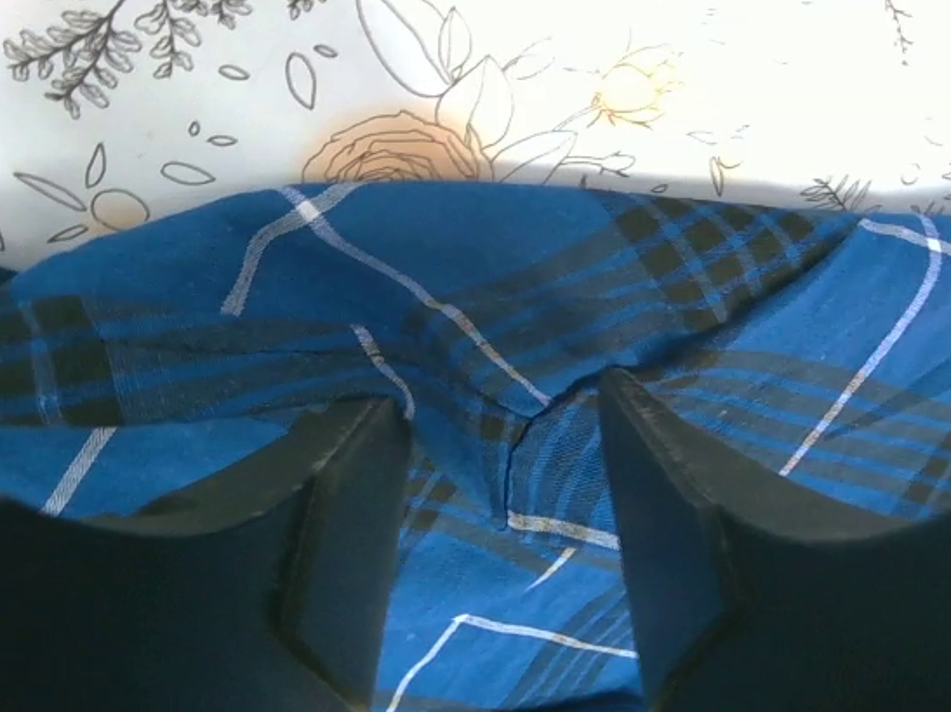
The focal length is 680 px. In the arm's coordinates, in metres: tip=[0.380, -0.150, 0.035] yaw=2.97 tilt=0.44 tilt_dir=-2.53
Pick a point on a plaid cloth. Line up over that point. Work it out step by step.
Plaid cloth: at (891, 360)
Spot straight below the gripper: (505, 383)
Error right in the picture ≈ 0.098 m
Error up in the picture ≈ -0.008 m, after correcting for the viewing angle (in raw pixels, the point is above the landing spot)
Picture right, in the arm's axes = (cos(yaw), sin(yaw)) = (cos(2.97), sin(2.97)) = (-0.985, 0.171)
Picture up, in the arm's axes = (-sin(yaw), cos(yaw)) = (-0.171, -0.985)
Move = error right × picture right + error up × picture up = 0.098 × (-0.985, 0.171) + (-0.008) × (-0.171, -0.985) = (-0.095, 0.025) m
New position = tip + move = (0.380, -0.150) + (-0.095, 0.025) = (0.285, -0.125) m
Distance to move = √((-0.095)² + 0.025²) = 0.098 m
Already lined up (within 0.02 m)? 0.098 ≥ 0.02, so no
